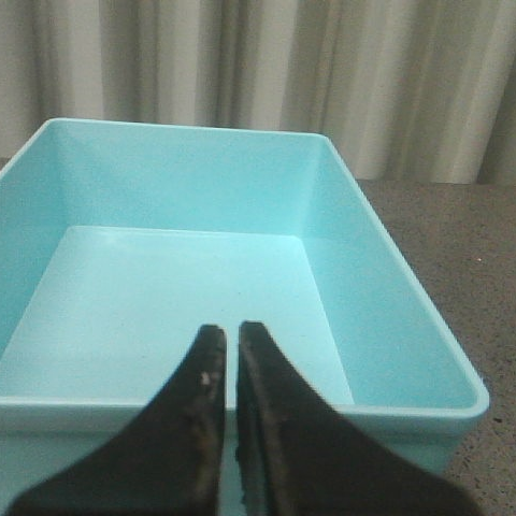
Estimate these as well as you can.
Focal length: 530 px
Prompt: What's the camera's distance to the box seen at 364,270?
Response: 12.9 inches, roughly.

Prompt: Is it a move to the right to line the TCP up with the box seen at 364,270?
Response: yes

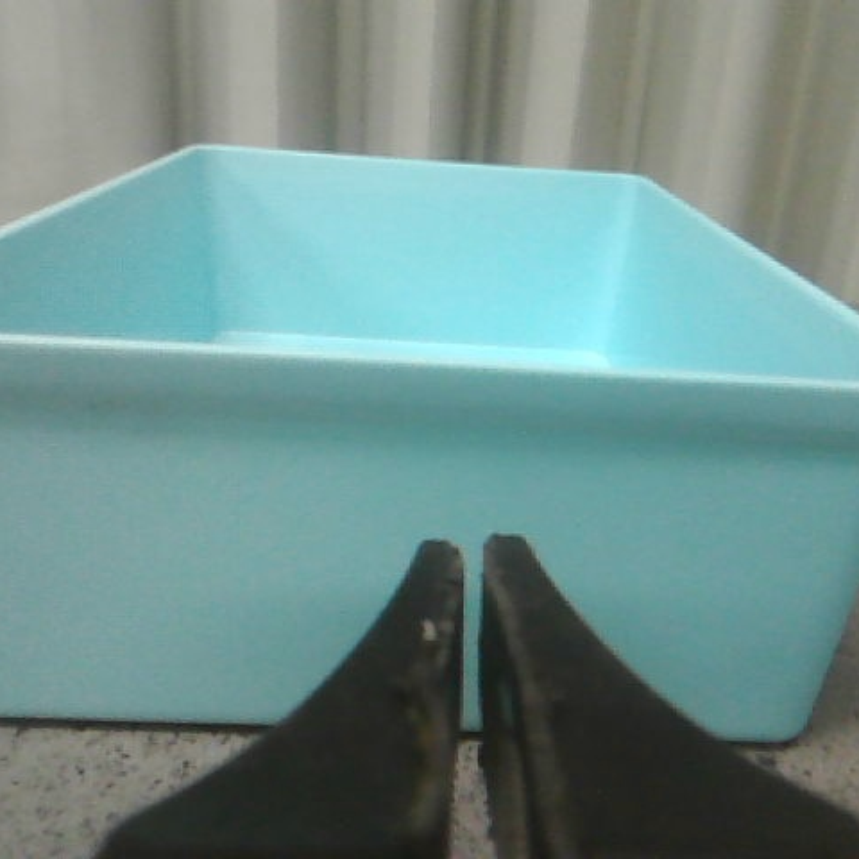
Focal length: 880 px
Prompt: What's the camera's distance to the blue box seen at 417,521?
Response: 7.8 inches, roughly.

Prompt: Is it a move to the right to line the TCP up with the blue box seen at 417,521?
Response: no

